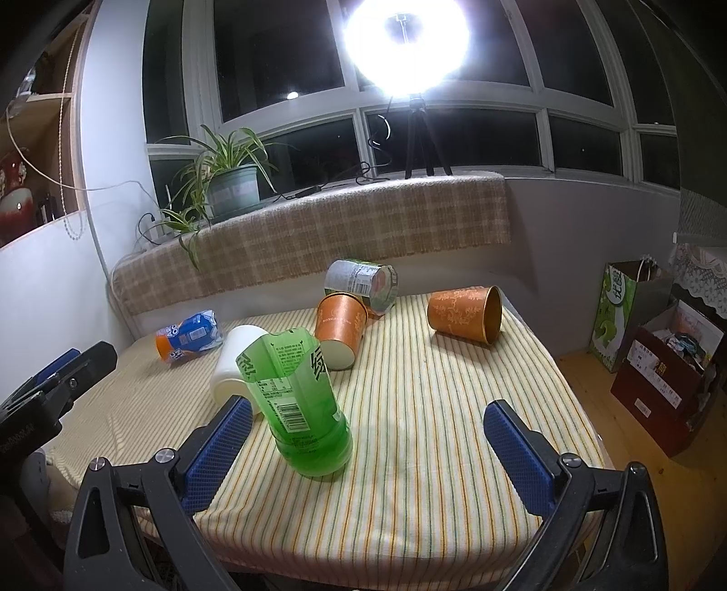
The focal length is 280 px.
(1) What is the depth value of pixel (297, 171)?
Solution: roughly 113.9 cm
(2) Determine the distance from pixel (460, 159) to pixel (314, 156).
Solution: roughly 66.4 cm
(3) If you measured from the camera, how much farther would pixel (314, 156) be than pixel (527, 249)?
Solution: roughly 62.3 cm
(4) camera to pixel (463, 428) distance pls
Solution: roughly 23.4 cm
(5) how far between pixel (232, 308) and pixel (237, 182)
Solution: roughly 29.5 cm
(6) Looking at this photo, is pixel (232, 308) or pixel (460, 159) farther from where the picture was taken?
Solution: pixel (460, 159)
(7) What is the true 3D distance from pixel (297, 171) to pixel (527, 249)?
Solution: roughly 105.7 cm
